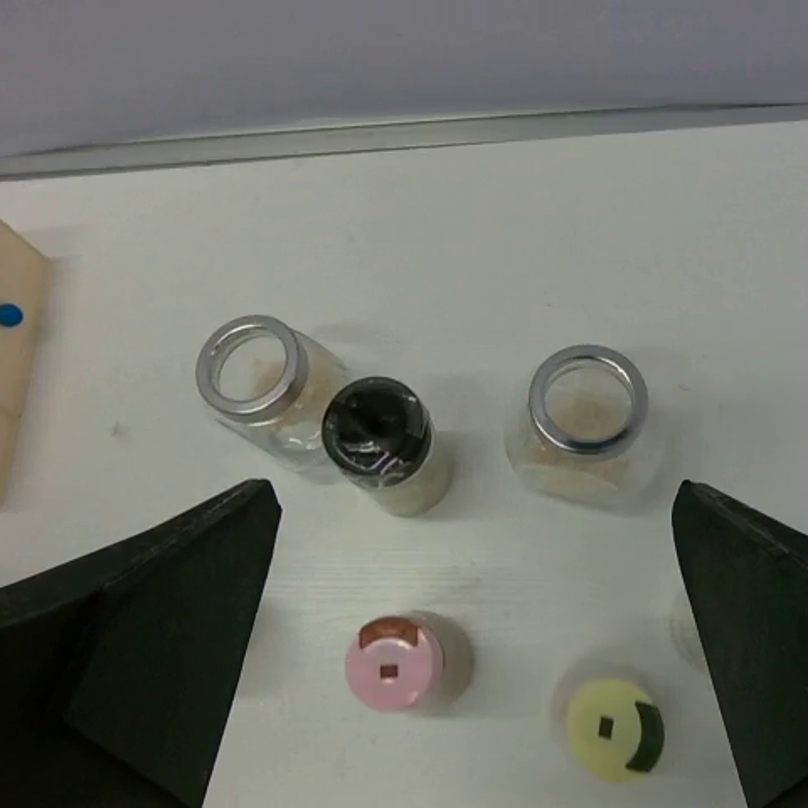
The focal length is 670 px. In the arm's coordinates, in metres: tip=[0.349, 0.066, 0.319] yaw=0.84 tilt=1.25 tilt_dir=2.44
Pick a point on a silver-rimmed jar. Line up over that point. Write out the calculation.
Silver-rimmed jar: pixel (583, 445)
Going straight down, the gripper lands at: (524, 612)
Gap right in the image ≈ 0.039 m
Gap up in the image ≈ 0.081 m
Image right, in the arm's axes = (cos(yaw), sin(yaw)) = (cos(0.84), sin(0.84)) = (0.667, 0.745)
Image up, in the arm's axes = (-sin(yaw), cos(yaw)) = (-0.745, 0.667)
Move = gap right × image right + gap up × image up = 0.039 × (0.667, 0.745) + 0.081 × (-0.745, 0.667) = (-0.034, 0.083) m
Goal = tip + move = (0.349, 0.066) + (-0.034, 0.083) = (0.315, 0.149) m
Length of the move = √((-0.034)² + 0.083²) = 0.090 m
Lined up before moving (within 0.02 m)? 0.090 ≥ 0.02, so no
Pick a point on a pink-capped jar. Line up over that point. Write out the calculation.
Pink-capped jar: pixel (406, 660)
Going straight down, the gripper lands at: (524, 612)
Gap right in the image ≈ -0.056 m
Gap up in the image ≈ -0.032 m
Image right, in the arm's axes = (cos(yaw), sin(yaw)) = (cos(0.84), sin(0.84)) = (0.667, 0.745)
Image up, in the arm's axes = (-sin(yaw), cos(yaw)) = (-0.745, 0.667)
Move = gap right × image right + gap up × image up = -0.056 × (0.667, 0.745) + (-0.032) × (-0.745, 0.667) = (-0.014, -0.063) m
Goal = tip + move = (0.349, 0.066) + (-0.014, -0.063) = (0.335, 0.003) m
Length of the move = √((-0.014)² + (-0.063)²) = 0.065 m
Lined up before moving (within 0.02 m)? 0.065 ≥ 0.02, so no
